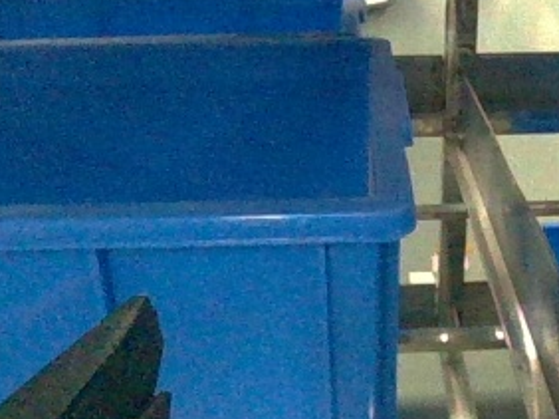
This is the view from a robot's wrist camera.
> For this image, is the camera closer to the spot at pixel (389, 106) or not, when compared with the spot at pixel (456, 46)? (yes/no)
Yes.
> Is the spot at pixel (125, 312) out past 20 cm from the camera? (yes/no)
No.
> Tell me the distance from the viewpoint to the spot at pixel (223, 279). In cm, please.
I'd say 38.0 cm.
> Which is the closer of the two, the spot at pixel (44, 18) or the spot at pixel (343, 279)?
the spot at pixel (343, 279)
> Depth estimate for the spot at pixel (246, 223), please. In cm, please.
Somewhere near 34.8 cm.
> How far would I have to move to get from the spot at pixel (44, 18) to the spot at pixel (223, 279) in a straight line? In cm, please.
Straight line: 73.0 cm.
